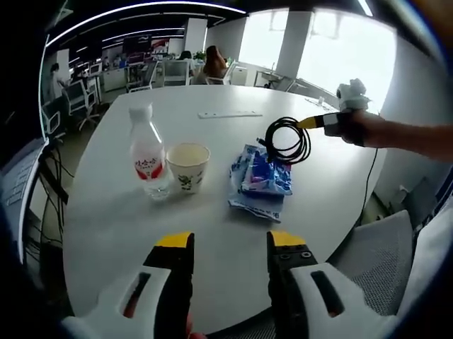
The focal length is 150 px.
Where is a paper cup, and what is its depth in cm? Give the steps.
Position in the image: (187, 159)
Endpoints: (178, 186), (191, 143)
Size in pixels = √((191 − 178)² + (186 − 143)²) = 45 px
Real size ≈ 8.3 cm
Distance from the camera = focal length × real size ÷ size in pixels = 150 × 8.3 ÷ 45 = 27.7 cm
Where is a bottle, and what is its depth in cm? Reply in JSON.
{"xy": [146, 144], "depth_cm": 17.7}
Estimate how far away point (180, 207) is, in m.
0.25
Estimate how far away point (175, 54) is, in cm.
413.2
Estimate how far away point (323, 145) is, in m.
0.55
